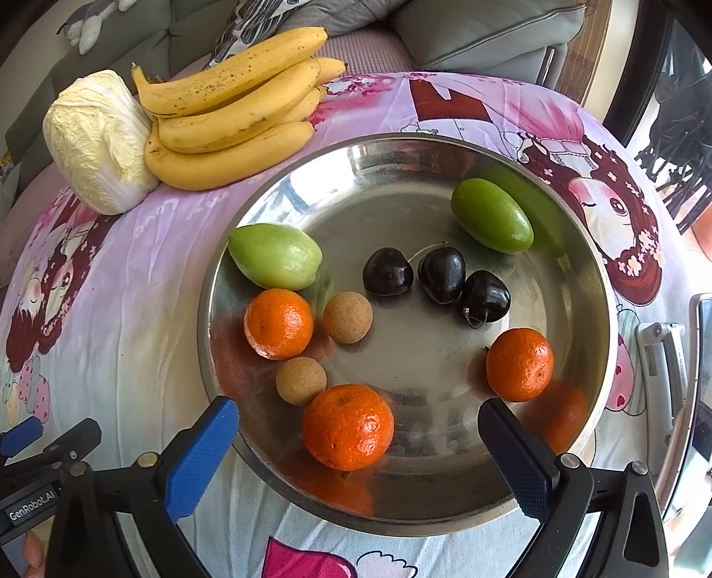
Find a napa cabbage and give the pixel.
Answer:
(99, 141)

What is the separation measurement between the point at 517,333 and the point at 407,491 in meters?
0.094

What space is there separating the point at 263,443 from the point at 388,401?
68 millimetres

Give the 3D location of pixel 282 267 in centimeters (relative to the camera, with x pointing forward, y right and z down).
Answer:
(15.2, -4.0, -1.2)

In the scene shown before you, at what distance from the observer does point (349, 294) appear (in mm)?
152

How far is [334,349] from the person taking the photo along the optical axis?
0.160 m

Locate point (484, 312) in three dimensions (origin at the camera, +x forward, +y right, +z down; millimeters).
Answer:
(144, 69, 12)

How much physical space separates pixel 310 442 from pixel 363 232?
134 millimetres

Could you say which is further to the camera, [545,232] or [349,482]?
[545,232]

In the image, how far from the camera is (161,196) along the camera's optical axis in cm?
24.1

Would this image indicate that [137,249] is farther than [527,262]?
Yes

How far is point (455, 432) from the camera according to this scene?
13.2 cm

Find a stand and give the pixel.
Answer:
[658, 382]

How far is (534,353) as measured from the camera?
0.115m

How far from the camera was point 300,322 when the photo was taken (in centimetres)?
14.2

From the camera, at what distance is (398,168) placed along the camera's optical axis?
0.653 ft

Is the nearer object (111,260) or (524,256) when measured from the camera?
(524,256)

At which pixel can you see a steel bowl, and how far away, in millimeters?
[586,274], 136 millimeters

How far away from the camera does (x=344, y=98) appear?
0.290 m

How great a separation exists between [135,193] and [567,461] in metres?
0.380
